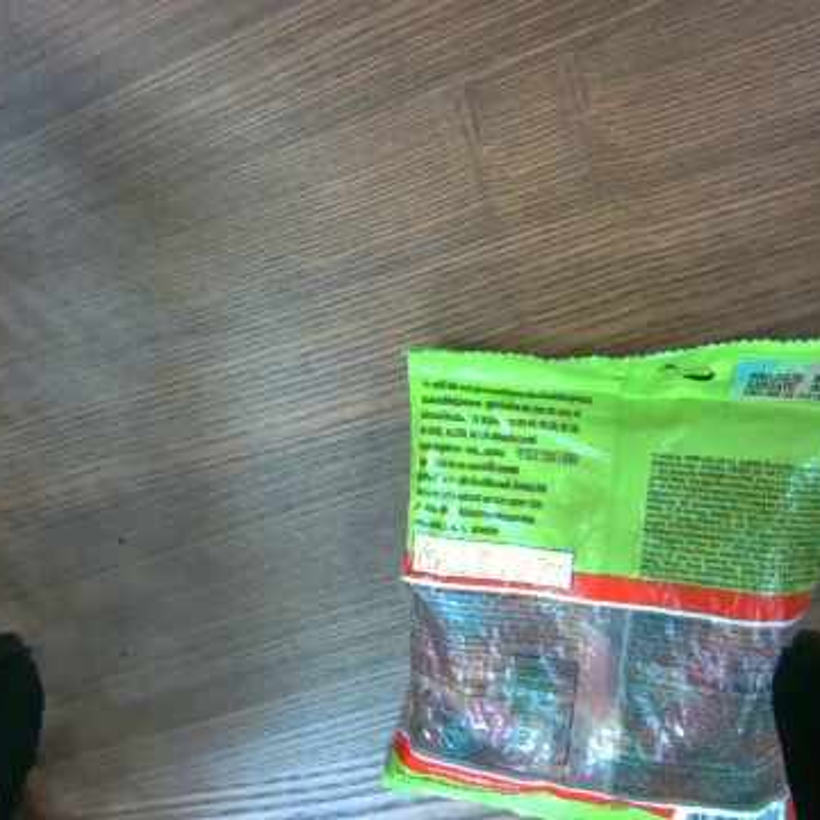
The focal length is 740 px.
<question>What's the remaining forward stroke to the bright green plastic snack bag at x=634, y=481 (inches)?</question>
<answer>The bright green plastic snack bag at x=634, y=481: 5 inches.</answer>
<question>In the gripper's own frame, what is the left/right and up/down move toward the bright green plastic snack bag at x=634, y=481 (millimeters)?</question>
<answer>In the end effector's frame, pointing the fingers straight at the bright green plastic snack bag at x=634, y=481 calls for a shift of 67 millimeters to the right and 44 millimeters down.</answer>
